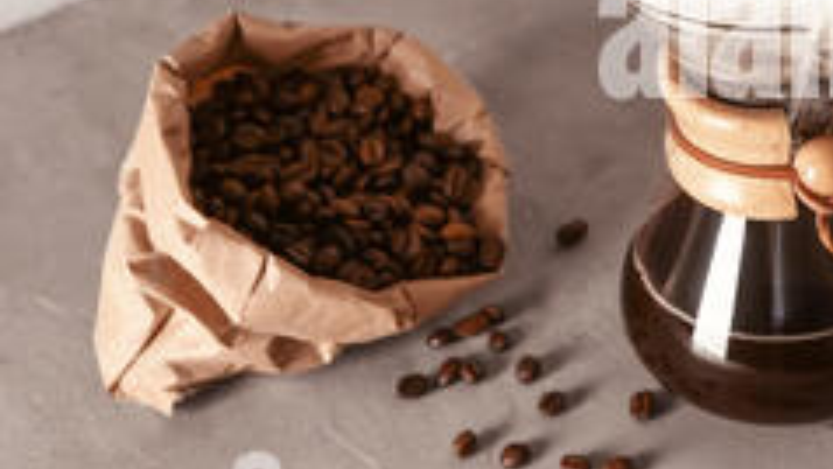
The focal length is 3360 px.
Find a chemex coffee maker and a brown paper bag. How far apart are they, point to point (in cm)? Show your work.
Chemex coffee maker: at (778, 113), depth: about 115.9 cm
Brown paper bag: at (222, 274), depth: about 120.7 cm
Difference in the image plane: about 20.8 cm
Depth difference = 120.7 - 115.9 = 4.8 cm
Distance = sqrt(difference in the image plane^2 + depth difference^2) = sqrt(20.8^2 + 4.8^2) = 21.3 cm
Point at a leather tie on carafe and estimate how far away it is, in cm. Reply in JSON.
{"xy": [831, 197], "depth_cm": 115.5}
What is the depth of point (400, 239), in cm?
126.5
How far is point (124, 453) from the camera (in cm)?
123.7
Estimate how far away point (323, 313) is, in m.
1.22
